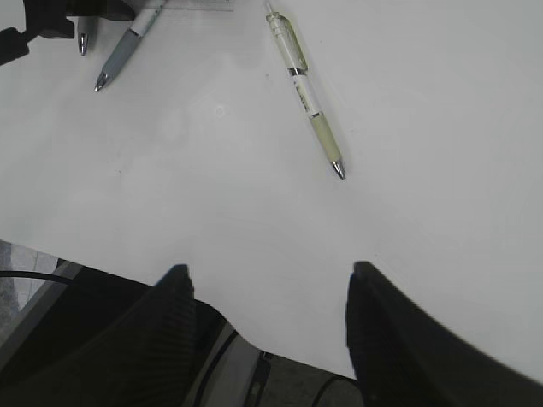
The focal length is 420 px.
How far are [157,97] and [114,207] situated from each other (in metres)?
0.098

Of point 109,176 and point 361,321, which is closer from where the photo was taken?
point 361,321

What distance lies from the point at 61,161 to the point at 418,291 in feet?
1.020

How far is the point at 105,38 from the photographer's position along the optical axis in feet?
1.099

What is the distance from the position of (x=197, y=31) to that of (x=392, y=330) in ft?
1.003

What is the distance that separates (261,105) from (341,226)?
0.382 ft

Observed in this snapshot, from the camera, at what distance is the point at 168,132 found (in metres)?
0.341

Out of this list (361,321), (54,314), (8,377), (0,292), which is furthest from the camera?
(0,292)

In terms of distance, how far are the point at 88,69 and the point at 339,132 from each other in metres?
0.209

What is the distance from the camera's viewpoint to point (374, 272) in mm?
111

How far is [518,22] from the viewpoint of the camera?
31.3 centimetres

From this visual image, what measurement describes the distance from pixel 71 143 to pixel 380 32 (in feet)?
0.866

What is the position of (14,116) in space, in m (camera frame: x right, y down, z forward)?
(-0.213, -0.072, 0.349)

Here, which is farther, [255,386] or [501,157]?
[255,386]

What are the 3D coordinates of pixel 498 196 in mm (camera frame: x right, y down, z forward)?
(176, -6, 327)

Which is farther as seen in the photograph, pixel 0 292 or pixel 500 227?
pixel 0 292

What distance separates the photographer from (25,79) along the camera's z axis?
0.344 metres

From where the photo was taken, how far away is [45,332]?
60.2 centimetres

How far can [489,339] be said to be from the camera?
1.115 ft

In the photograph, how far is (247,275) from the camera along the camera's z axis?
34.9 cm

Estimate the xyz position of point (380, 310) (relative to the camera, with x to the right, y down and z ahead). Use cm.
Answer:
(2.3, 2.3, 9.1)

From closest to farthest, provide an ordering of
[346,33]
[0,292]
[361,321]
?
[361,321]
[346,33]
[0,292]

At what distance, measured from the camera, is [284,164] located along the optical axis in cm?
33.7
